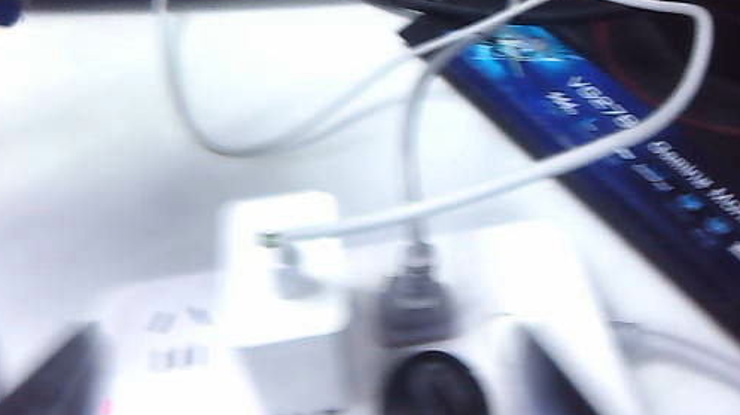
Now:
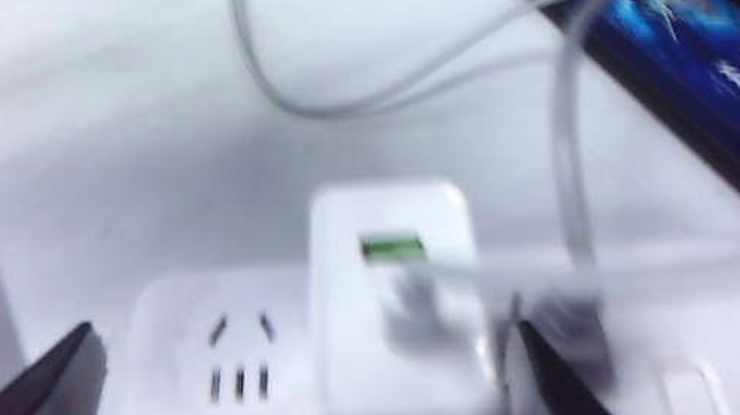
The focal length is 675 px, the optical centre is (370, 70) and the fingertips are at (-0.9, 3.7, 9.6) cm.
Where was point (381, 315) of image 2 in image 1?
[273, 278]
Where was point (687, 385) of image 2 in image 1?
[506, 331]
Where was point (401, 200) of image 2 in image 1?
[288, 203]
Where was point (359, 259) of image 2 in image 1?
[258, 245]
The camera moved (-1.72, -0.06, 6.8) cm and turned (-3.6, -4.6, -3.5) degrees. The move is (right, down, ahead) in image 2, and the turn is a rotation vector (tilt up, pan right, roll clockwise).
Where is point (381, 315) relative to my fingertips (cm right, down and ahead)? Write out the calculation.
Same point in image 1: (273, 278)
Lens distortion: small
Without the rotation = (273, 278) rotated by (3.6, 4.6, 3.5) degrees = (318, 226)
Shift in y = 226 - 315 = -89 px
Pixels from centre = 226 - 70 = 156 px
Depth = (focal length × move down - pixels from centre × move ahead) / shift = (675 × (-0.06) - 156 × 6.8) / (-89) = (-40.5 - 1060.8) / (-89) = -1101.3 / (-89) = 12.4 cm
Right of the camera = (x - centre x) × depth / focal length = (381 - 370) × 12.4 / 675 = 0.2 cm
Down from the camera = (y - centre y) × depth / focal length = (315 - 70) × 12.4 / 675 = 4.5 cm
From the fingertips = (right, down, depth) - fingertips = (0.2, 4.5, 12.4) - (-0.9, 3.7, 9.6) = (1.1, 0.8, 2.8) cm
Between the fingers? no
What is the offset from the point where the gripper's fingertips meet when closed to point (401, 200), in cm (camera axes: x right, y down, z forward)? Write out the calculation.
Same point in image 1: (288, 203)
Lens distortion: small
Without the rotation = (288, 203) rotated by (3.6, 4.6, 3.5) degrees = (337, 155)
Shift in x = 337 - 401 = -64 px
Pixels from centre = 337 - 370 = -33 px
Depth = (focal length × move right - pixels from centre × move ahead) / shift = (675 × (-1.72) - (-33) × 6.8) / (-64) = (-1161 - (-224.4)) / (-64) = -936.6 / (-64) = 14.6 cm
Right of the camera = (x - centre x) × depth / focal length = (401 - 370) × 14.6 / 675 = 0.7 cm
Down from the camera = (y - centre y) × depth / focal length = (200 - 70) × 14.6 / 675 = 2.8 cm
From the fingertips = (right, down, depth) - fingertips = (0.7, 2.8, 14.6) - (-0.9, 3.7, 9.6) = (1.6, -0.9, 5.0) cm
Between the fingers? no
